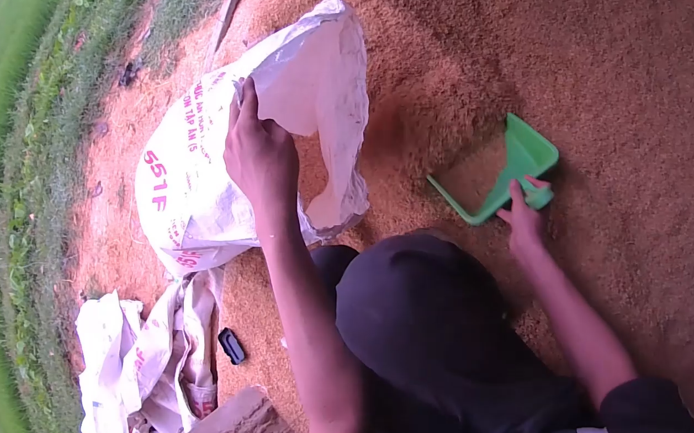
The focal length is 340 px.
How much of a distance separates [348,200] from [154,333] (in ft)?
3.442

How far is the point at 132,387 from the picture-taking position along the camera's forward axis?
1034 millimetres

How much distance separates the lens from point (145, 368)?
100.6 centimetres

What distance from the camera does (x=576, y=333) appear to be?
1.174 feet

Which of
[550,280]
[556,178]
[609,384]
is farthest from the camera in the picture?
[556,178]

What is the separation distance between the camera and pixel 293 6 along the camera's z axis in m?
0.739

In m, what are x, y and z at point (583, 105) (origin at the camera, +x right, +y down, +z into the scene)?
(0.553, -0.276, 0.636)

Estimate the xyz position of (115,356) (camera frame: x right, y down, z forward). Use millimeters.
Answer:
(-1116, 620, 1204)

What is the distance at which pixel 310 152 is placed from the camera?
2.666ft

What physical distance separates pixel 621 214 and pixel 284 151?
2.319ft

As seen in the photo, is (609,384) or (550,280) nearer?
(609,384)

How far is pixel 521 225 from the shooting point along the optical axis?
19.17 inches

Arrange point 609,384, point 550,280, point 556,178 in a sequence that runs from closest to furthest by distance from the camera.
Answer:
point 609,384, point 550,280, point 556,178

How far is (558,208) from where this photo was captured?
0.628 m

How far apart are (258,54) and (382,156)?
0.355 meters

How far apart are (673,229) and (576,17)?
0.584 meters

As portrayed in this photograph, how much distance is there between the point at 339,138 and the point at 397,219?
299 mm

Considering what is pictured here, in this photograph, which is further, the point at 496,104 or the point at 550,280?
the point at 496,104

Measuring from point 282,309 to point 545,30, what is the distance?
0.829 m

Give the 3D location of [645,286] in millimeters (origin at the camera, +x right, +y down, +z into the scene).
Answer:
(637, 156, 508)

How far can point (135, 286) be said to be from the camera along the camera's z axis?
128.6cm

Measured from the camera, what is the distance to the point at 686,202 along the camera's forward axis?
0.490 m
